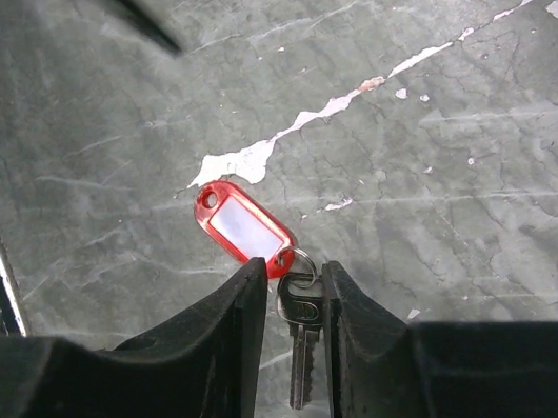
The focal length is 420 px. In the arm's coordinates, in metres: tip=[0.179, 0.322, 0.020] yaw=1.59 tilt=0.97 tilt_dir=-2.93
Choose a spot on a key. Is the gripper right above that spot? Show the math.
Key: pixel (300, 310)
Going straight down, the gripper lands at: (309, 262)
Offset right in the picture ~ -0.002 m
Offset up in the picture ~ -0.018 m
Picture right, in the arm's axes = (cos(yaw), sin(yaw)) = (cos(1.59), sin(1.59)) = (-0.019, 1.000)
Picture up, in the arm's axes = (-sin(yaw), cos(yaw)) = (-1.000, -0.019)
Move = offset right * picture right + offset up * picture up = -0.002 * (-0.019, 1.000) + (-0.018) * (-1.000, -0.019) = (0.018, -0.002) m
Target = tip + move = (0.179, 0.322) + (0.018, -0.002) = (0.197, 0.320) m
Distance to move = sqrt(0.018**2 + (-0.002)**2) = 0.018 m
Lined up (within 0.02 m)? 0.018 < 0.02, so yes
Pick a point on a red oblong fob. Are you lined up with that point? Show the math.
Red oblong fob: pixel (228, 214)
Going straight down, the gripper lands at: (309, 262)
Offset right in the picture ~ -0.032 m
Offset up in the picture ~ 0.019 m
Picture right, in the arm's axes = (cos(yaw), sin(yaw)) = (cos(1.59), sin(1.59)) = (-0.019, 1.000)
Picture up, in the arm's axes = (-sin(yaw), cos(yaw)) = (-1.000, -0.019)
Move = offset right * picture right + offset up * picture up = -0.032 * (-0.019, 1.000) + 0.019 * (-1.000, -0.019) = (-0.018, -0.032) m
Target = tip + move = (0.179, 0.322) + (-0.018, -0.032) = (0.161, 0.290) m
Distance to move = sqrt((-0.018)**2 + (-0.032)**2) = 0.037 m
Lined up (within 0.02 m)? 0.037 >= 0.02, so no
